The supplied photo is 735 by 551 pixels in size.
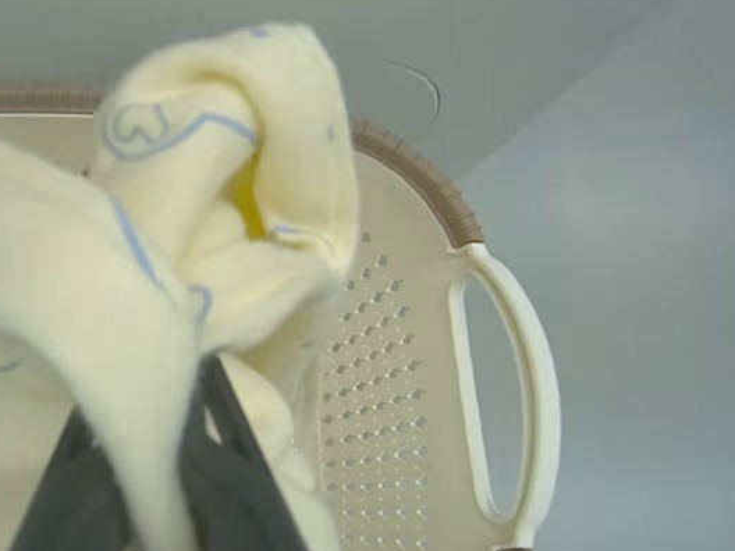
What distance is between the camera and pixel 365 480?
0.32m

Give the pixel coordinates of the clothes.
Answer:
(49, 265)

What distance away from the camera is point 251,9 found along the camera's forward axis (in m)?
0.28

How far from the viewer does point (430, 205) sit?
0.969 feet

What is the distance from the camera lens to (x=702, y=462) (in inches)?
21.81

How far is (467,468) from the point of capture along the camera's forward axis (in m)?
0.28

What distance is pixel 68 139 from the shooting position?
0.27 meters

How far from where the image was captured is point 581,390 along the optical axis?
525mm

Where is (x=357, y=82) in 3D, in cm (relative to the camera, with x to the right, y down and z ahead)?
(-0.5, -9.5, 34.8)

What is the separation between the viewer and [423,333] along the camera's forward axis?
0.31 metres
